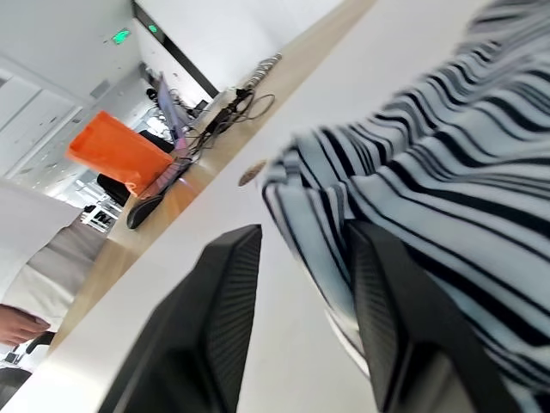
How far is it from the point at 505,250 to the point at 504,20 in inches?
8.70

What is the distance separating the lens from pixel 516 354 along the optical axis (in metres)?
0.071

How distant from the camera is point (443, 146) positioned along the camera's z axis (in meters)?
0.127

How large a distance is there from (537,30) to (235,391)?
26.2 centimetres

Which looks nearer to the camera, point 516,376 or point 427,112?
point 516,376

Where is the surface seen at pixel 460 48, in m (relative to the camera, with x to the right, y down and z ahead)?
(0.139, -0.137, 0.206)

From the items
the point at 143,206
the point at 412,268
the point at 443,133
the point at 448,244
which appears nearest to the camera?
the point at 412,268

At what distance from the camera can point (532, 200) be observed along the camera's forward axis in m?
0.093

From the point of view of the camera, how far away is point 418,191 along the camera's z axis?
0.114 meters

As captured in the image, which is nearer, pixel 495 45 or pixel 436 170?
pixel 436 170

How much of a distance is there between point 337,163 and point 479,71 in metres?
0.130

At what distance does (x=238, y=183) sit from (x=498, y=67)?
0.294 meters

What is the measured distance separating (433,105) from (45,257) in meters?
0.998

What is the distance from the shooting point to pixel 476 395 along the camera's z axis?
43 millimetres

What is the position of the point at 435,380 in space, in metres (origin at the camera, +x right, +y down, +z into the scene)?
(0.030, 0.032, 0.052)

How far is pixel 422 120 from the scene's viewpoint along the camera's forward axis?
0.519ft

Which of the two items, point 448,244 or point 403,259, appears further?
point 448,244

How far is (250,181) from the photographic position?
0.326 m

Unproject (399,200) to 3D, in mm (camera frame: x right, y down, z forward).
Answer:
(50, -9, 114)

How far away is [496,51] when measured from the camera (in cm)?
17.5

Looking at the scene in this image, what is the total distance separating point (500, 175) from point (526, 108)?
5.0cm

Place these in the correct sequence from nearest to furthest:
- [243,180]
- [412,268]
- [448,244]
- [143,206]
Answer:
[412,268] → [448,244] → [243,180] → [143,206]

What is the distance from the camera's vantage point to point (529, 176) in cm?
9.9
